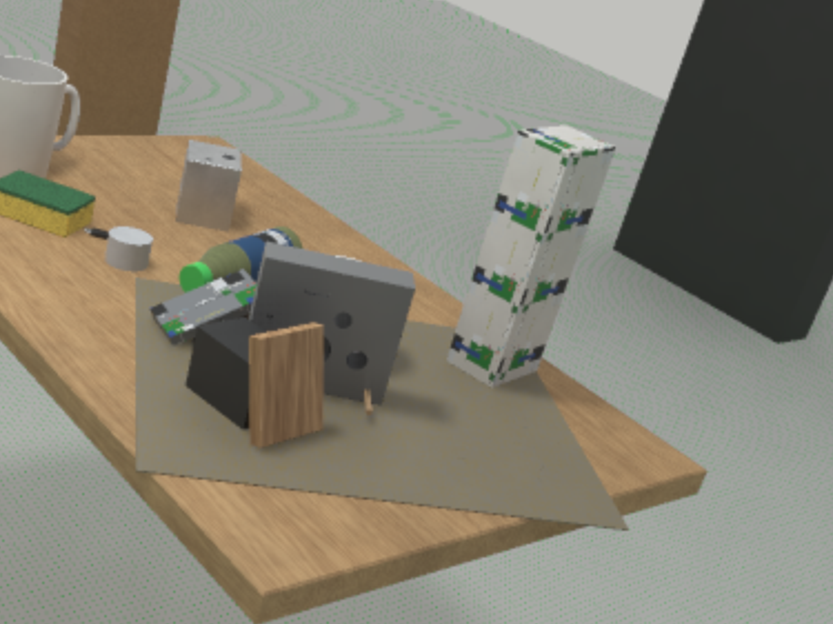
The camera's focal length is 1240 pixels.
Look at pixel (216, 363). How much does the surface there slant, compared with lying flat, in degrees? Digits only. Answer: 90
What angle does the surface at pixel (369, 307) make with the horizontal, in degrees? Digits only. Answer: 90
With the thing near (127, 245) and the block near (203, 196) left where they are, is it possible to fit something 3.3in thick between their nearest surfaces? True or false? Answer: True.
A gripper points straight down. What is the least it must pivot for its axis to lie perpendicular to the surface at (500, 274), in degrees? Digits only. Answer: 90
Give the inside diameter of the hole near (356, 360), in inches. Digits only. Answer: 0.7
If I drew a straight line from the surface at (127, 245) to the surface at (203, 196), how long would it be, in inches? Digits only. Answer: 6.7
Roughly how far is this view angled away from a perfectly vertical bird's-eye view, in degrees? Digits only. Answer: 67
